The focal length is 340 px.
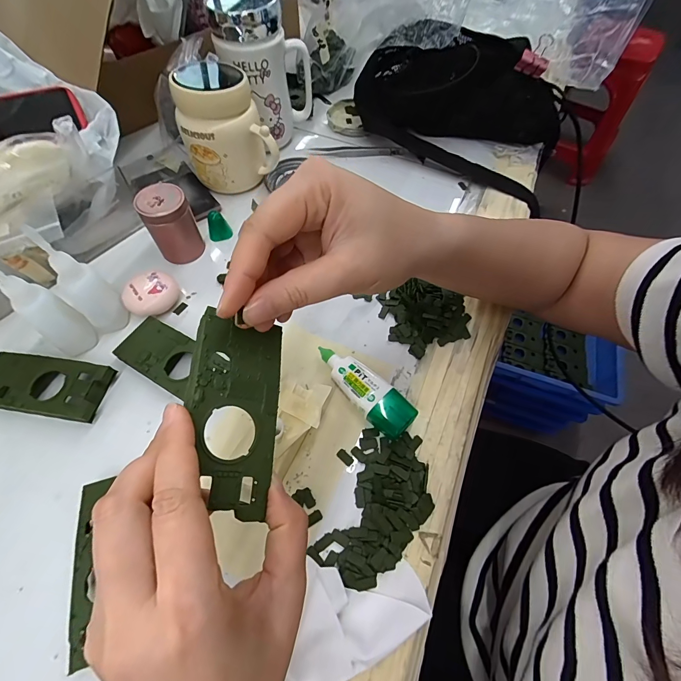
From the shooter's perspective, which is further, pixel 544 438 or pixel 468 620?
pixel 544 438

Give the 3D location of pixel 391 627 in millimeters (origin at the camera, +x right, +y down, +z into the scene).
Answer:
(33, 183, 219)

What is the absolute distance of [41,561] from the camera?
0.240 m

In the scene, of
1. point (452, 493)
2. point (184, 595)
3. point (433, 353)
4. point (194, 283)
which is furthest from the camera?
point (194, 283)

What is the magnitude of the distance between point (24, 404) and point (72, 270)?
0.112m

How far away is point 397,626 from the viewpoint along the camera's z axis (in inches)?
8.65

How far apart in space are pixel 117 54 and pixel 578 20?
0.628 metres

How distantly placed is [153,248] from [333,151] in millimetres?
261

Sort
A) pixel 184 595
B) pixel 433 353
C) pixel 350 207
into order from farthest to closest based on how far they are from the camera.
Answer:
pixel 433 353 > pixel 350 207 > pixel 184 595

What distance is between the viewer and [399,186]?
1.501ft

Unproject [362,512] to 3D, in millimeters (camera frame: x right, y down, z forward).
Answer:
(16, 128, 257)

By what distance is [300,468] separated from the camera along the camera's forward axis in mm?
270

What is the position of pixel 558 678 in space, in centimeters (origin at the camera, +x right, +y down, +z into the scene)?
(12.4, 19.3, 19.6)

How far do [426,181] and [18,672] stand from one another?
56.2 cm

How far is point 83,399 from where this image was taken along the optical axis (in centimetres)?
27.0

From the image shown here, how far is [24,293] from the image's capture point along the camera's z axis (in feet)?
0.841

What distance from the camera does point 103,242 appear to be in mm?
361

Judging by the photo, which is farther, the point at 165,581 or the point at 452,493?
the point at 452,493

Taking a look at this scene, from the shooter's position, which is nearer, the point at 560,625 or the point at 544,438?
the point at 560,625

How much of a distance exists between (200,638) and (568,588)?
25.2 cm

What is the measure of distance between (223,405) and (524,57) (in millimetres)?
500

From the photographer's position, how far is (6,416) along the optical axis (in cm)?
27.9

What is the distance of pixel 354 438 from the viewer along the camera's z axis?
28.2 cm
